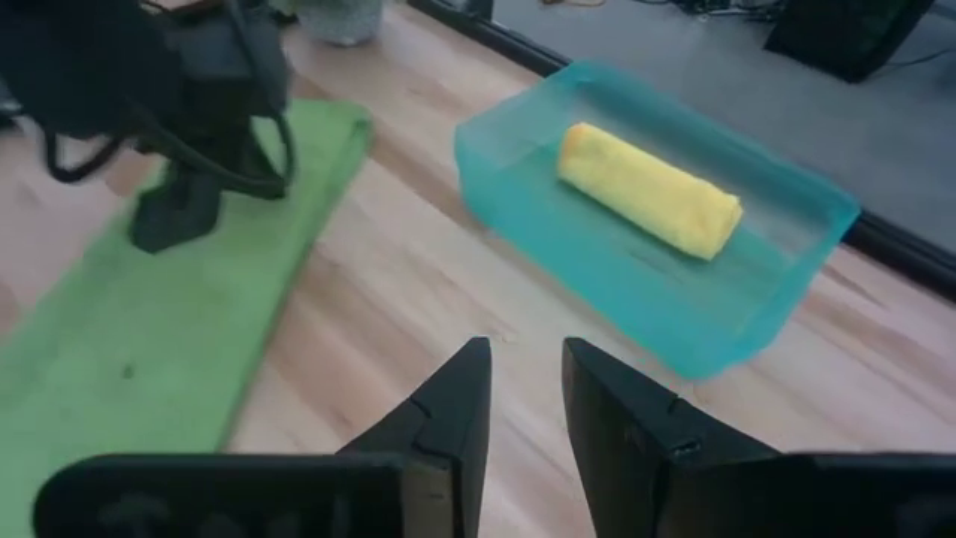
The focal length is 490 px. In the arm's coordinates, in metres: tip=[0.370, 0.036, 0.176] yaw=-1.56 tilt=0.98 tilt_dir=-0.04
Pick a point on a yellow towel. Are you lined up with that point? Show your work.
Yellow towel: at (655, 195)
Where the gripper would land if lowered vertically: (468, 508)
Gap right in the picture ≈ 0.144 m
Gap up in the picture ≈ 0.227 m
Picture right, in the arm's axes = (cos(yaw), sin(yaw)) = (cos(-1.56), sin(-1.56)) = (0.011, -1.000)
Picture up, in the arm's axes = (-sin(yaw), cos(yaw)) = (1.000, 0.011)
Move = gap right × picture right + gap up × picture up = 0.144 × (0.011, -1.000) + 0.227 × (1.000, 0.011) = (0.229, -0.142) m
Target = tip + move = (0.370, 0.036) + (0.229, -0.142) = (0.599, -0.106) m
Distance to move = √(0.229² + (-0.142)²) = 0.269 m
Lined up (within 0.02 m)? 0.269 ≥ 0.02, so no
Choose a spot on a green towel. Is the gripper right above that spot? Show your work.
Green towel: at (130, 356)
Where the gripper would land if lowered vertically: (468, 508)
Gap right in the picture ≈ -0.216 m
Gap up in the picture ≈ 0.083 m
Picture right, in the arm's axes = (cos(yaw), sin(yaw)) = (cos(-1.56), sin(-1.56)) = (0.011, -1.000)
Picture up, in the arm's axes = (-sin(yaw), cos(yaw)) = (1.000, 0.011)
Move = gap right × picture right + gap up × picture up = -0.216 × (0.011, -1.000) + 0.083 × (1.000, 0.011) = (0.081, 0.217) m
Target = tip + move = (0.370, 0.036) + (0.081, 0.217) = (0.451, 0.253) m
Distance to move = √(0.081² + 0.217²) = 0.232 m
Lined up (within 0.02 m)? 0.232 ≥ 0.02, so no
